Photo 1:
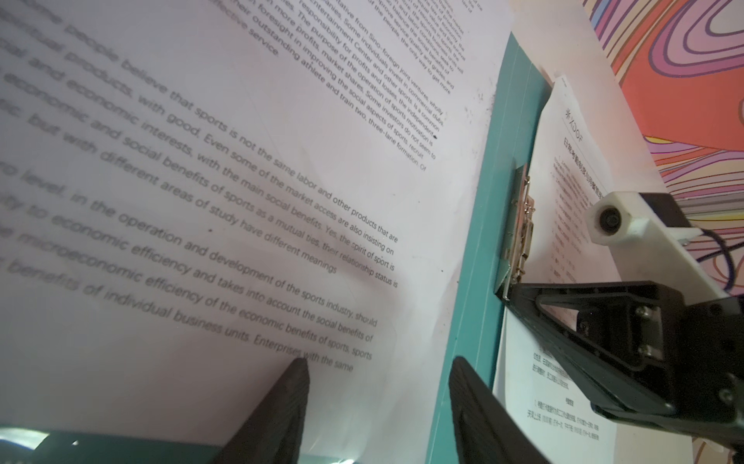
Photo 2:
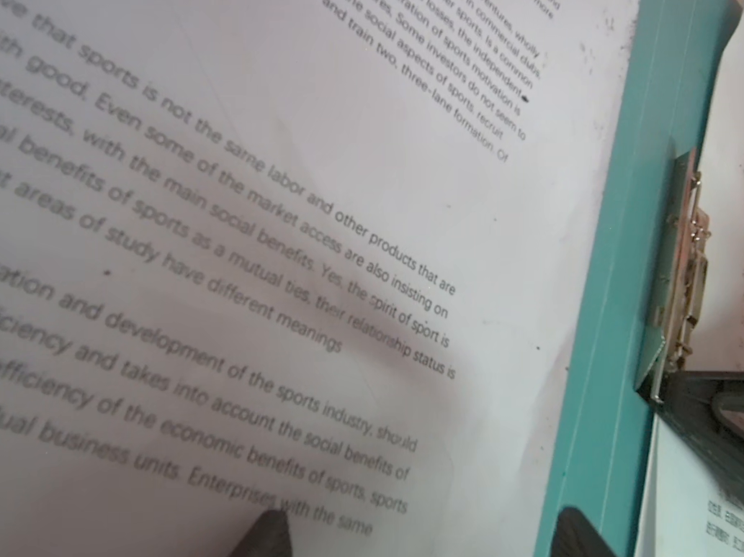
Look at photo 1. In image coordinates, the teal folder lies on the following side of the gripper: right.
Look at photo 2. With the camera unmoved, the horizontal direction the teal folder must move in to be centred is left.
